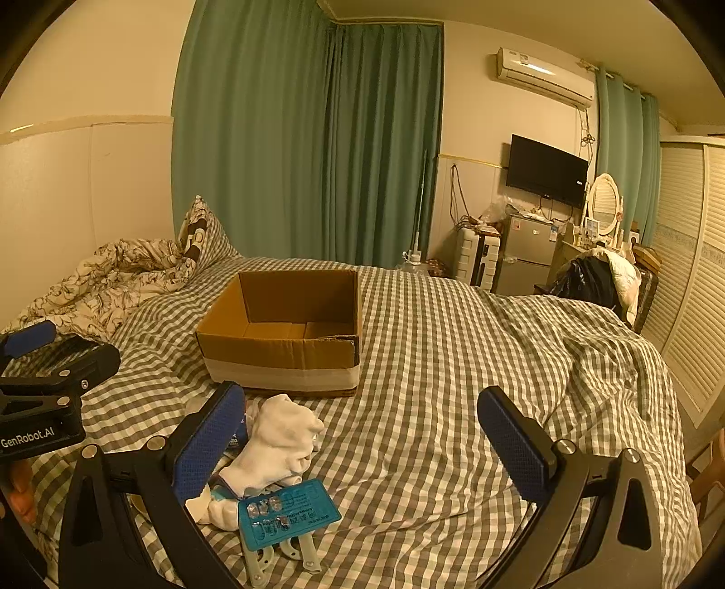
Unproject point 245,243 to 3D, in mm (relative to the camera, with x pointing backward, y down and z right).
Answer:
(-1315, -310, -598)

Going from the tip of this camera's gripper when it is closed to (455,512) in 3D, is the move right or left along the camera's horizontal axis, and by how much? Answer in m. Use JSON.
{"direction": "right", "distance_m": 0.093}

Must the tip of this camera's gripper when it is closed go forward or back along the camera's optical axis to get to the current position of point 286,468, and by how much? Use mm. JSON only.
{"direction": "forward", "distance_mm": 107}

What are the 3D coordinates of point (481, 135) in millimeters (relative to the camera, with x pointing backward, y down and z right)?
(-1754, -1321, 934)

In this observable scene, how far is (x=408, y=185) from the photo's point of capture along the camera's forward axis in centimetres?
212.4

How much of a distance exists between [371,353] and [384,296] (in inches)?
7.38

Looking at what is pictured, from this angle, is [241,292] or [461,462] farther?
[241,292]

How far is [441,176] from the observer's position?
1986 mm

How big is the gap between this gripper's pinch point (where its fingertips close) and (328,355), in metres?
0.21

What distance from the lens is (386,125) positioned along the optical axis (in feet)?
6.34

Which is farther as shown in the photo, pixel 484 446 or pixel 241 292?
pixel 241 292

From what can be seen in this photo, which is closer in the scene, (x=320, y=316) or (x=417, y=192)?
(x=320, y=316)

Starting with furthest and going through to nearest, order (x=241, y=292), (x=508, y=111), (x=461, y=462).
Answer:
(x=508, y=111), (x=241, y=292), (x=461, y=462)

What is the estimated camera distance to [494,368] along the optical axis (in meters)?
0.42

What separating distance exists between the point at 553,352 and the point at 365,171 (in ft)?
6.85

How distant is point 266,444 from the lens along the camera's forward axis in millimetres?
241

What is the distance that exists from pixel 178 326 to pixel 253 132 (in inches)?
45.16

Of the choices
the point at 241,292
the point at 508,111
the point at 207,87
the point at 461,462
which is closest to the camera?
the point at 461,462

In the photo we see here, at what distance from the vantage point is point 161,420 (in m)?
0.25

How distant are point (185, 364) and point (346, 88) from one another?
2414mm

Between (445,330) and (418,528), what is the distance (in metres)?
0.37

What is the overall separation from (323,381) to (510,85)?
8.200 ft

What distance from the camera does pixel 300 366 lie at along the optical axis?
33.5cm

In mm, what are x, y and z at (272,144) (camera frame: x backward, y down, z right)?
(-1318, -889, -502)

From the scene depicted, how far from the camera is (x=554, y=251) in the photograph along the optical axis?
1715mm

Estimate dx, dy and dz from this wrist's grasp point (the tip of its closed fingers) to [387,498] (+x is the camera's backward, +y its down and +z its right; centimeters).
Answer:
(-10.1, 15.8, 2.4)

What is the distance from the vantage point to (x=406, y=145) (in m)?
1.99
